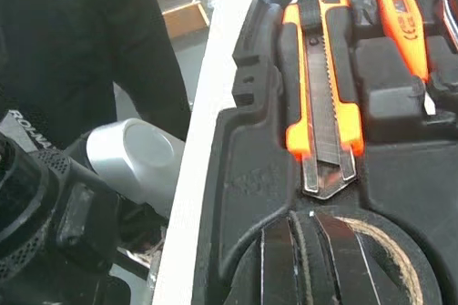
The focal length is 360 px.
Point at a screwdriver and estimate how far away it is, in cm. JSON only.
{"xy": [402, 18], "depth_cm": 16.1}
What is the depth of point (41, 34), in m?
0.541
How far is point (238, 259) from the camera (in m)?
0.097
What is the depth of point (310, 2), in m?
0.197
